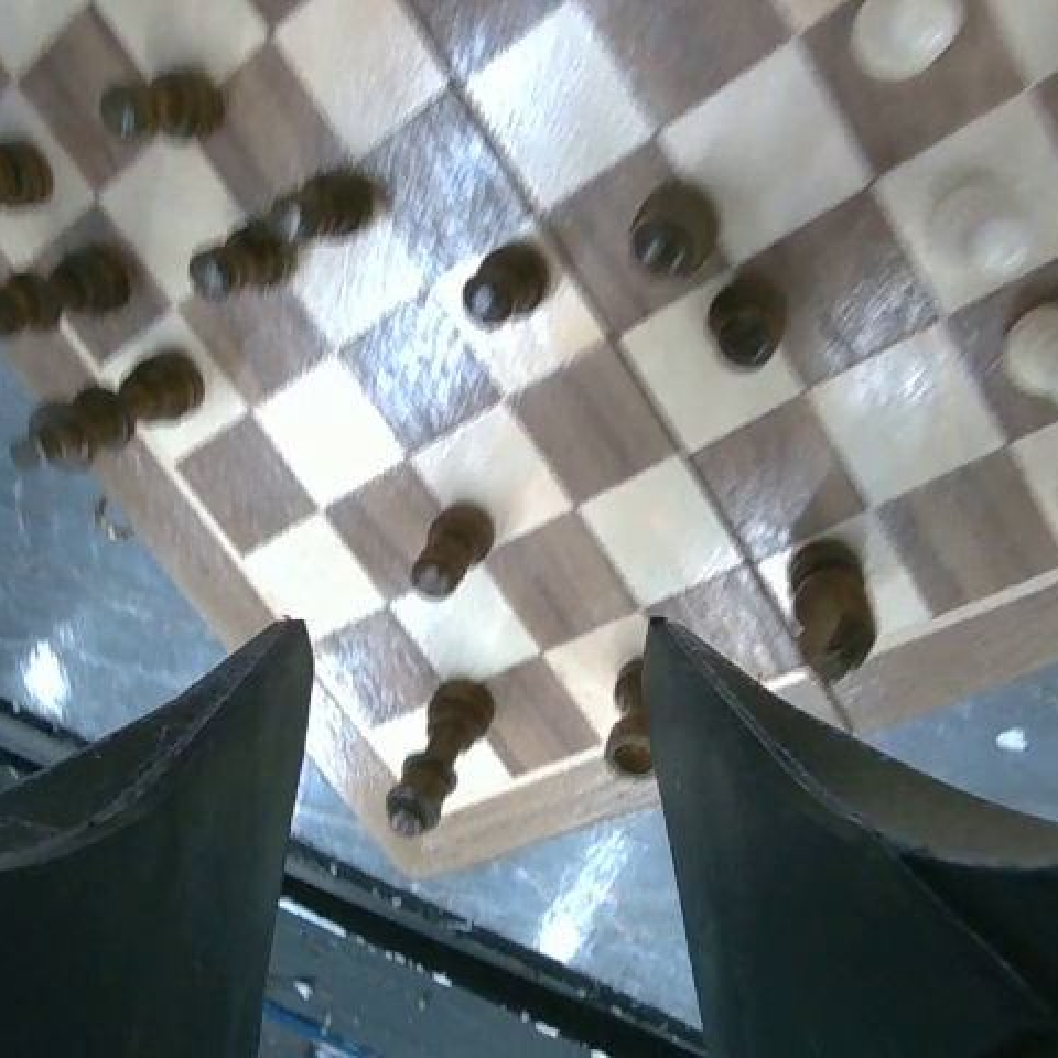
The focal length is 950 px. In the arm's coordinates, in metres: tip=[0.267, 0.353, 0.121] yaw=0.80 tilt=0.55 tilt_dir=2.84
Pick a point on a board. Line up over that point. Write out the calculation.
Board: at (657, 468)
Where the gripper would land: (571, 472)
Offset right in the picture: about 0.020 m
Offset up in the picture: about 0.003 m
Picture right, in the arm's axes = (cos(yaw), sin(yaw)) = (cos(0.80), sin(0.80)) = (0.697, 0.717)
Picture up, in the arm's axes = (-sin(yaw), cos(yaw)) = (-0.717, 0.697)
Move = offset right * picture right + offset up * picture up = 0.020 * (0.697, 0.717) + 0.003 * (-0.717, 0.697) = (0.012, 0.016) m
New position = tip + move = (0.267, 0.353) + (0.012, 0.016) = (0.279, 0.369) m
Distance to move = sqrt(0.012^2 + 0.016^2) = 0.02000 m
Lined up already (within 0.02 m)? 0.02000 >= 0.02, so no
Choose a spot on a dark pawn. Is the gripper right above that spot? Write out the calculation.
Dark pawn: at (461, 706)
Where the gripper would land: (571, 472)
Offset right in the picture: about -0.026 m
Offset up in the picture: about -0.065 m
Picture right, in the arm's axes = (cos(yaw), sin(yaw)) = (cos(0.80), sin(0.80)) = (0.697, 0.717)
Picture up, in the arm's axes = (-sin(yaw), cos(yaw)) = (-0.717, 0.697)
Move = offset right * picture right + offset up * picture up = -0.026 * (0.697, 0.717) + (-0.065) * (-0.717, 0.697) = (0.028, -0.064) m
New position = tip + move = (0.267, 0.353) + (0.028, -0.064) = (0.295, 0.289) m
Distance to move = sqrt(0.028^2 + (-0.064)^2) = 0.070 m
Lined up (within 0.02 m)? 0.070 >= 0.02, so no
